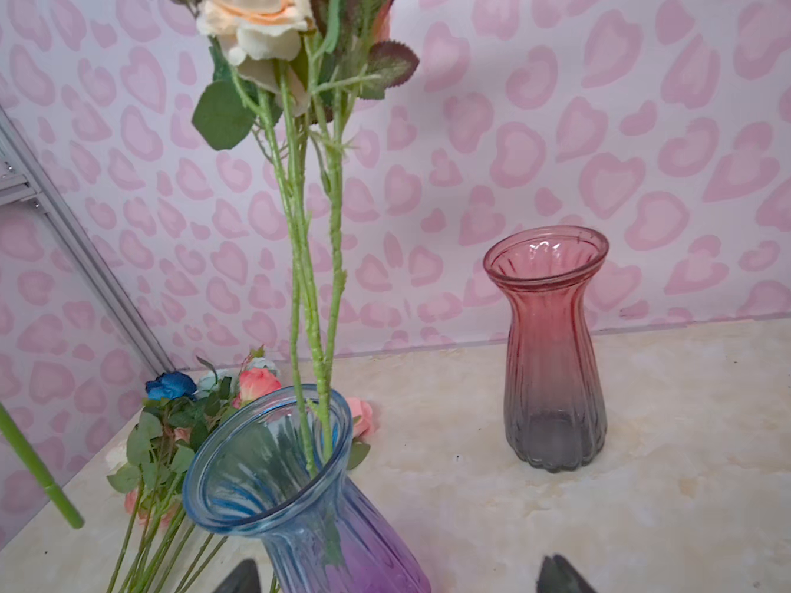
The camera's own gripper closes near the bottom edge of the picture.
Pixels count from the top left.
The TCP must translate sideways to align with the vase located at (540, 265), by 0.138 m right.
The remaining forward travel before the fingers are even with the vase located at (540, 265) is 0.304 m.
